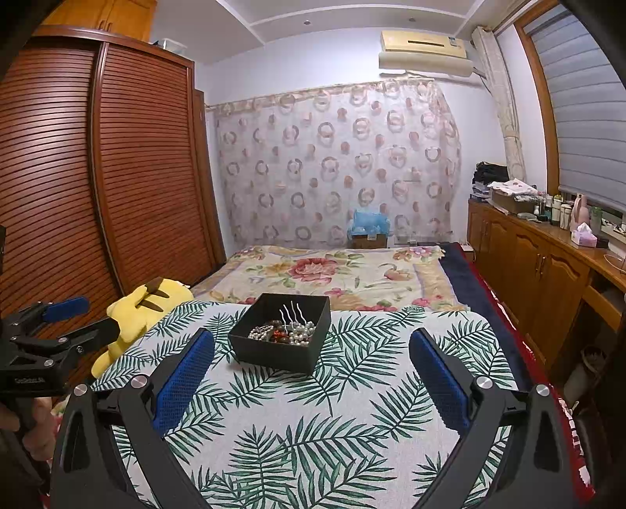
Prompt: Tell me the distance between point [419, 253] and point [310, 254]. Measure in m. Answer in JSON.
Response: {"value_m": 0.68}

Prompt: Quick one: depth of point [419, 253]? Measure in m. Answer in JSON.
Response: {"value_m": 1.36}

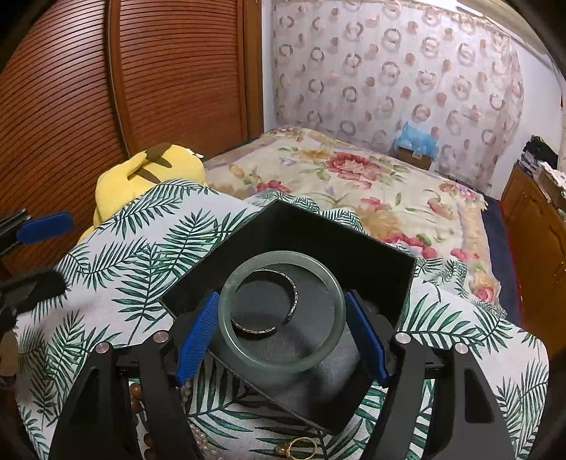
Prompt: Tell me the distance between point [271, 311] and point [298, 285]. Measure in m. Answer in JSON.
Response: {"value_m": 0.03}

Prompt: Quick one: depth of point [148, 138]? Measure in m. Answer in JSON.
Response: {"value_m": 0.68}

